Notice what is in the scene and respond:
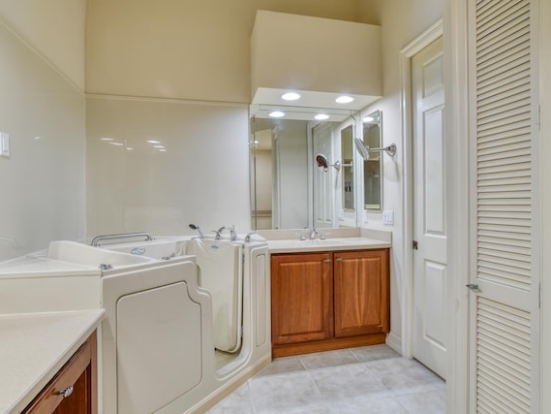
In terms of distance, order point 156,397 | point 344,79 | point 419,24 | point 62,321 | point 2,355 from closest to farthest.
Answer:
point 2,355
point 62,321
point 156,397
point 419,24
point 344,79

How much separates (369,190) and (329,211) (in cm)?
46

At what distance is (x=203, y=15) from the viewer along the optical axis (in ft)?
8.84

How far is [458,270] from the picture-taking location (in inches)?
51.7

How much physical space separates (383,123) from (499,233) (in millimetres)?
1635

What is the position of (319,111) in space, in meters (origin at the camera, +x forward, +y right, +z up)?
(3.00, 0.43, 0.95)

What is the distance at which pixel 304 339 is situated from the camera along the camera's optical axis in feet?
7.73

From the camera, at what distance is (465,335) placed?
50.0 inches

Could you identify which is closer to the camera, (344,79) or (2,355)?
(2,355)

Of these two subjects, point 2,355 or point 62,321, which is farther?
point 62,321

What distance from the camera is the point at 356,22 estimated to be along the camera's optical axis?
2.71 m

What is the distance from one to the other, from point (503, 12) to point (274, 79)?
5.05ft

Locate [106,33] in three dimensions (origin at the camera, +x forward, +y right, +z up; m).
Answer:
(2.51, -1.38, 1.42)

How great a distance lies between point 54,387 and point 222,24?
284 centimetres

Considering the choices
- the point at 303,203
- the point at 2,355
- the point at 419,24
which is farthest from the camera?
the point at 303,203

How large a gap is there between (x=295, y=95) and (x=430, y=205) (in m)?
1.38

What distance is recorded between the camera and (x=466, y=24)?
126cm

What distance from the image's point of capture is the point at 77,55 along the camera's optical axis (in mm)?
2365

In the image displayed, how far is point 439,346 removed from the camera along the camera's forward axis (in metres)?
2.04

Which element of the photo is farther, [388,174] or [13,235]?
[388,174]

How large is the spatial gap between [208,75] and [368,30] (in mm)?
1418

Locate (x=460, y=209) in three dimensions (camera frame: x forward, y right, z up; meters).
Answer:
(1.29, 0.80, -0.01)

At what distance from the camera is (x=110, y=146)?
2.55m
